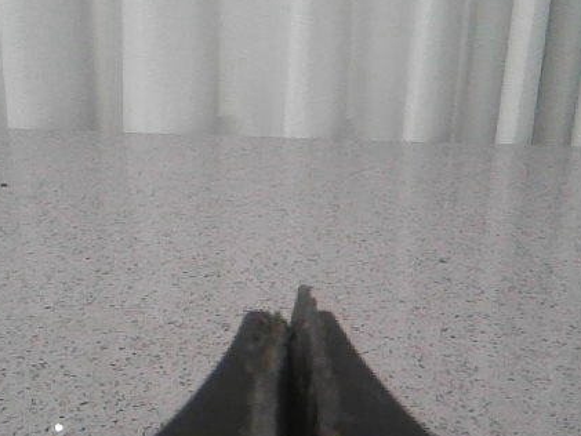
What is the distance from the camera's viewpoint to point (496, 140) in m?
0.760

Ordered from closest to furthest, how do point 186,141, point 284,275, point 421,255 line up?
1. point 284,275
2. point 421,255
3. point 186,141

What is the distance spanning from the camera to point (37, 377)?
29.6 centimetres

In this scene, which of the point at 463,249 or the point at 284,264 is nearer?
the point at 284,264

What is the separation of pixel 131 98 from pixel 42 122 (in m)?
0.105

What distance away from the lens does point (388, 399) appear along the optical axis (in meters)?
0.089

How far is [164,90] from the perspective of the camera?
733mm

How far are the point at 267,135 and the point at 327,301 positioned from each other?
16.35 inches

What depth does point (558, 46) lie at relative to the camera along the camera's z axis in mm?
734

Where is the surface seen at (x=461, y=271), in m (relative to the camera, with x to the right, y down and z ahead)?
(0.105, 0.033, 0.416)

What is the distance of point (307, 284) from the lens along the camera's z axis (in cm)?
39.2

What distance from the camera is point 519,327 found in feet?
1.148

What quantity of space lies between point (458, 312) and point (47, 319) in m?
0.214

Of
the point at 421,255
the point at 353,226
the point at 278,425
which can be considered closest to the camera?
the point at 278,425

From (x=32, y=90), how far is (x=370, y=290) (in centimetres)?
51.5

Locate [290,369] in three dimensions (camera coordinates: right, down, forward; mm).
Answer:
(0, 25, 113)

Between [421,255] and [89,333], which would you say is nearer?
[89,333]

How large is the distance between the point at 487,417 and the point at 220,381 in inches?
8.39

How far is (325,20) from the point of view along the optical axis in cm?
71.1

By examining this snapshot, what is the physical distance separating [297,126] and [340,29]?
0.112 meters

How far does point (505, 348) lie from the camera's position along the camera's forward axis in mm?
330

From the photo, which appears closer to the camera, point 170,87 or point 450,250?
point 450,250

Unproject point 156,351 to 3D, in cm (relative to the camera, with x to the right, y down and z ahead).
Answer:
(-6.3, 6.2, 32.0)
